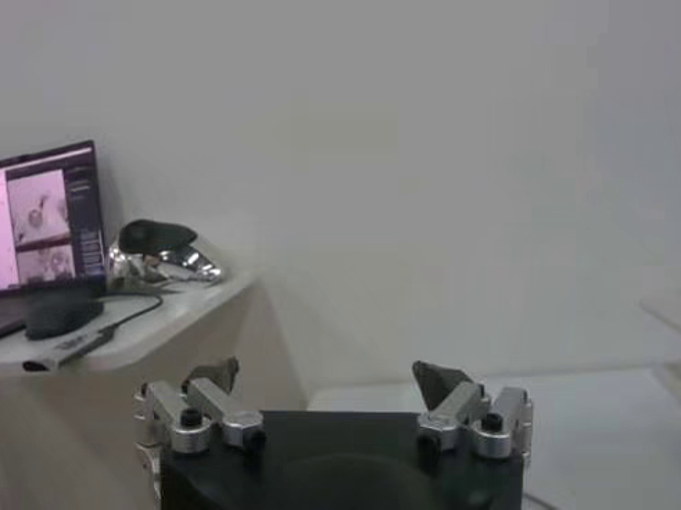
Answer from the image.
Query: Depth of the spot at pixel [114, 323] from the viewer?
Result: approx. 0.479 m
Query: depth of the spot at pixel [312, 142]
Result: approx. 0.685 m
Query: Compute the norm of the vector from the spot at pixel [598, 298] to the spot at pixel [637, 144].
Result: approx. 0.212 m
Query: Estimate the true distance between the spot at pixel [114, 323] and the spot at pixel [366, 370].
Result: approx. 0.395 m
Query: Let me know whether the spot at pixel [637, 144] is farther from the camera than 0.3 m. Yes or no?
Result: yes
